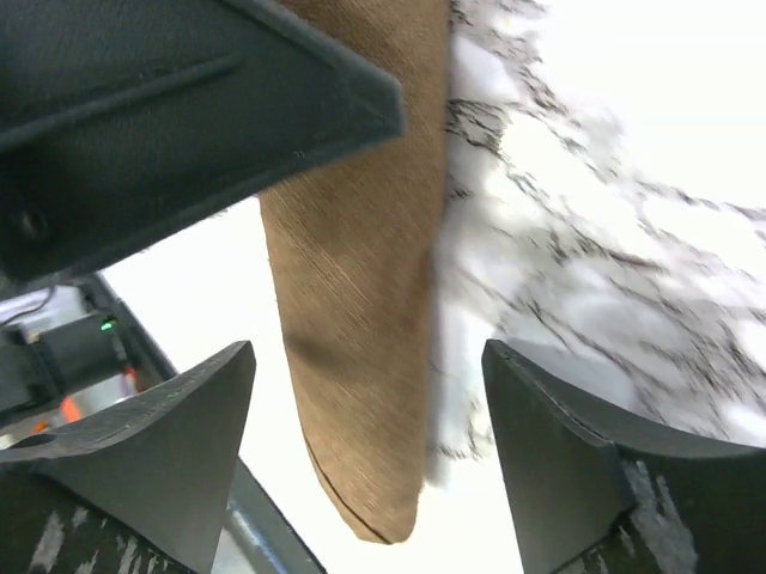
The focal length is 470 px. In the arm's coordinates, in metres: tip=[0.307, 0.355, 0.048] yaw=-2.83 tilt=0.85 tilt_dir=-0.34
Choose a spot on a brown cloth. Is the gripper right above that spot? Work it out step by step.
Brown cloth: pixel (352, 226)
Where the gripper would land: (367, 351)
Gap right in the picture ≈ 0.002 m
Gap up in the picture ≈ 0.041 m
Picture right, in the arm's axes = (cos(yaw), sin(yaw)) = (cos(-2.83), sin(-2.83)) = (-0.952, -0.307)
Picture up, in the arm's axes = (-sin(yaw), cos(yaw)) = (0.307, -0.952)
Move = gap right × picture right + gap up × picture up = 0.002 × (-0.952, -0.307) + 0.041 × (0.307, -0.952) = (0.011, -0.040) m
Target = tip + move = (0.307, 0.355) + (0.011, -0.040) = (0.318, 0.315) m
Length of the move = √(0.011² + (-0.040)²) = 0.041 m
Lined up (within 0.02 m)? 0.041 ≥ 0.02, so no
